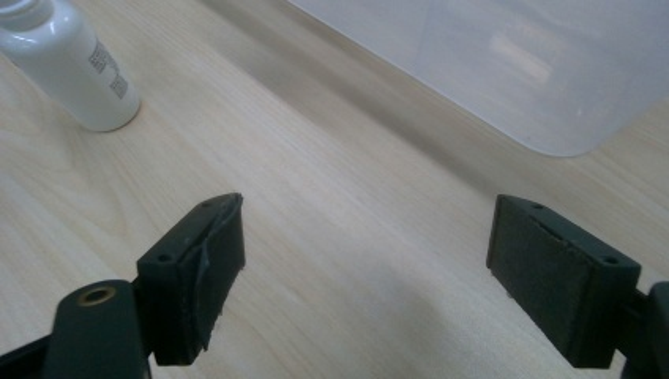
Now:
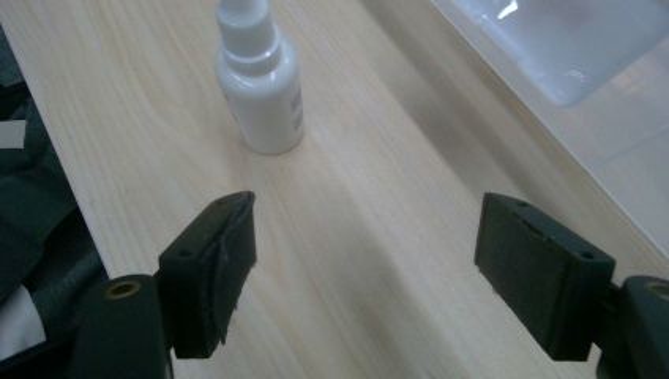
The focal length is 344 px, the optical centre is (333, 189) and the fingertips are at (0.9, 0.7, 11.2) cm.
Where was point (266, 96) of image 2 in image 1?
[51, 50]
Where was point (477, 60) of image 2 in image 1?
[301, 13]
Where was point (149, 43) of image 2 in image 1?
out of view
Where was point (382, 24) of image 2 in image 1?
[208, 4]
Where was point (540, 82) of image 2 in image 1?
out of view
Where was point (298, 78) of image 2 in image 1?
[89, 32]
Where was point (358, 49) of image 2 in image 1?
[188, 27]
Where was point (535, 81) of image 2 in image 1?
out of view
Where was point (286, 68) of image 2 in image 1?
[65, 18]
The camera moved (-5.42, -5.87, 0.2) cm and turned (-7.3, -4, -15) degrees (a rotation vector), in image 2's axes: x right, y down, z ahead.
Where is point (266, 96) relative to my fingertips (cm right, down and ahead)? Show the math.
Match in image 1: (51, 50)
Lens distortion: small
Corrected for the turn = (51, 50) rotated by (7.3, 4, 15) degrees = (121, -64)
Parallax in y = -64 - 96 = -160 px
Pixels from centre = -64 - 189 = -253 px
Depth = (focal length * move down - pixels from centre * move ahead) / parallax = (344 * (-5.87) - (-253) * 0.2) / (-160) = (-2019.28 - (-50.6)) / (-160) = -1968.68 / (-160) = 12.3 cm
Right of the camera = (x - centre x) * depth / focal length = (266 - 333) * 12.3 / 344 = -2.4 cm
Down from the camera = (y - centre y) * depth / focal length = (96 - 189) * 12.3 / 344 = -3.3 cm
Offset = (right, down, depth) - fingertips = (-2.4, -3.3, 12.3) - (0.9, 0.7, 11.2) = (-3.3, -4.0, 1.1) cm
Between the fingers? no
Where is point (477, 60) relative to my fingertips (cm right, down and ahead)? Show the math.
Match in image 1: (301, 13)
Lens distortion: small
Corrected for the turn = (301, 13) rotated by (7.3, 4, 15) degrees = (380, -46)
Parallax in y = -46 - 60 = -106 px
Pixels from centre = -46 - 189 = -235 px
Depth = (focal length * move down - pixels from centre * move ahead) / parallax = (344 * (-5.87) - (-235) * 0.2) / (-106) = (-2019.28 - (-47)) / (-106) = -1972.28 / (-106) = 18.6 cm
Right of the camera = (x - centre x) * depth / focal length = (477 - 333) * 18.6 / 344 = 7.8 cm
Down from the camera = (y - centre y) * depth / focal length = (60 - 189) * 18.6 / 344 = -7.0 cm
Offset = (right, down, depth) - fingertips = (7.8, -7.0, 18.6) - (0.9, 0.7, 11.2) = (6.9, -7.7, 7.4) cm
Between the fingers? no
